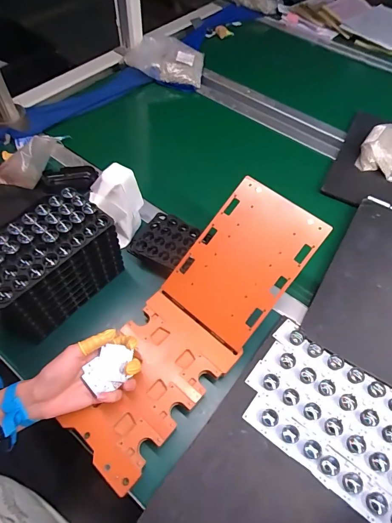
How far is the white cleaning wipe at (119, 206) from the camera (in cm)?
62.3
